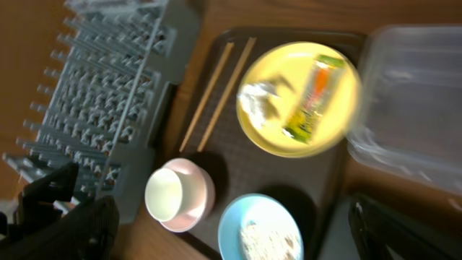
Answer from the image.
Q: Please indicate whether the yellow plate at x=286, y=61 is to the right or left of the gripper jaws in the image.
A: Right
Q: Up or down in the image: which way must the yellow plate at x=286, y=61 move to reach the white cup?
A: Down
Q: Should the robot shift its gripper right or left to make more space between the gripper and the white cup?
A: Right
